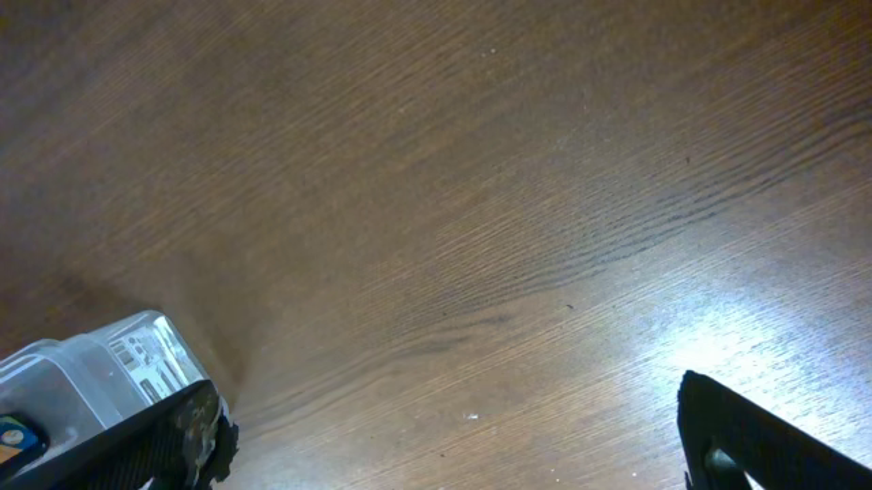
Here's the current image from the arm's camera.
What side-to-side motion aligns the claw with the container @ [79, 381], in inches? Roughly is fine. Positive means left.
+8
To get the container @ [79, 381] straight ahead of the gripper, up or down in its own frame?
down
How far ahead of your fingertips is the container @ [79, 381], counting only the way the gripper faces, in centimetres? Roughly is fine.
13
